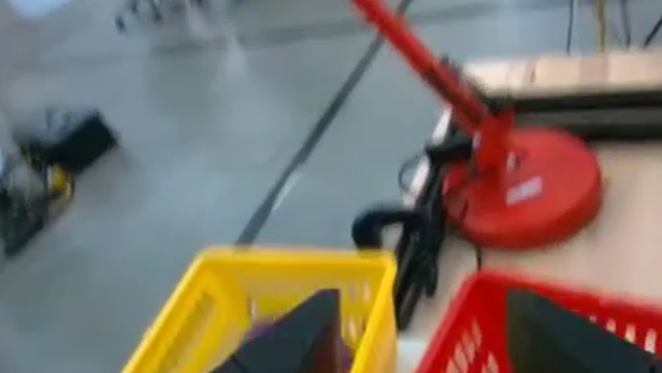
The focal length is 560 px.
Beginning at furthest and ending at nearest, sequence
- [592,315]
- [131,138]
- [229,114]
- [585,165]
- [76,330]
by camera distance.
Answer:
1. [131,138]
2. [229,114]
3. [76,330]
4. [585,165]
5. [592,315]

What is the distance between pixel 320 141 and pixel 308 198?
36.4 cm

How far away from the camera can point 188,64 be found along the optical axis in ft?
11.721

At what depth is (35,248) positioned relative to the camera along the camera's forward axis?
2.532 m

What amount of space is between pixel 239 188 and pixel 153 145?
2.652 feet

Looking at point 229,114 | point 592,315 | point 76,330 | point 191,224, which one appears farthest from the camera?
point 229,114

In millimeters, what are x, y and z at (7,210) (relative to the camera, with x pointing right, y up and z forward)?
(-1560, -121, 2810)

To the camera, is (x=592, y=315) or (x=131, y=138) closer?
(x=592, y=315)

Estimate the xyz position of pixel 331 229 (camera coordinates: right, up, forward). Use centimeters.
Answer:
(0.3, -14.8, 189.9)

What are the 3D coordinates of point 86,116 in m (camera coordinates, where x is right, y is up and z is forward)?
(-1.226, 0.352, 2.926)

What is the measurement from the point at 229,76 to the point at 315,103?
790 millimetres

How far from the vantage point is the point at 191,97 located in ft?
10.390

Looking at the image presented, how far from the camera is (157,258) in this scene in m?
2.142

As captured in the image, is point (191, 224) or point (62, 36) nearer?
point (191, 224)

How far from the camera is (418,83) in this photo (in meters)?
2.434

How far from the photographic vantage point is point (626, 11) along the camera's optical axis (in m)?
2.346

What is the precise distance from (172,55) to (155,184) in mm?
1489

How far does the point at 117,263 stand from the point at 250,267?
2093 mm

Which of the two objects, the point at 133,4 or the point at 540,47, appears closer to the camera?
the point at 540,47

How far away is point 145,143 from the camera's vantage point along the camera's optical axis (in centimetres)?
293.9

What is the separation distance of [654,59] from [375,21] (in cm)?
33.1

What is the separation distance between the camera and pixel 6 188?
2921mm

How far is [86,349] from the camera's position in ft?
6.206
